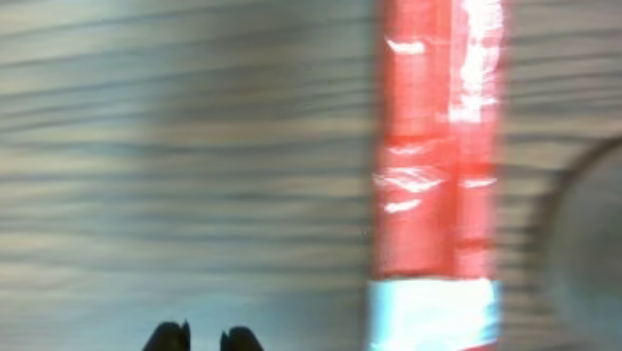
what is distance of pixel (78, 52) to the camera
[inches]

Approx. 5.6in.

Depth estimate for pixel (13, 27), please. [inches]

Approx. 5.4in.

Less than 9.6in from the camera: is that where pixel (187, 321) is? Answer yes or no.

Yes.

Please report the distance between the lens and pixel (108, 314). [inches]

Approx. 6.5in.

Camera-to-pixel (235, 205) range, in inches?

Approx. 6.3in.

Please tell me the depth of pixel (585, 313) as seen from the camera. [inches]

Approx. 6.0in.

